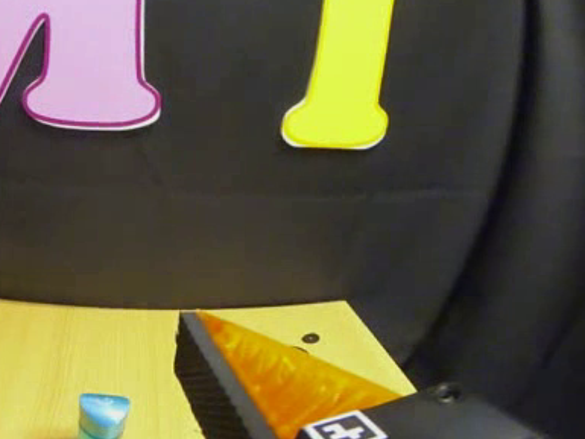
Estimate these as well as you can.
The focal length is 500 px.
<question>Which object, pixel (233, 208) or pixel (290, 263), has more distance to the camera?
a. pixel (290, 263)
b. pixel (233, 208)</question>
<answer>a</answer>
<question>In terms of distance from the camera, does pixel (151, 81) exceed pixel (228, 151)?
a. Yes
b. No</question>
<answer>b</answer>
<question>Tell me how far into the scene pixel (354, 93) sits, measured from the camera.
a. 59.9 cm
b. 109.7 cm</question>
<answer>a</answer>
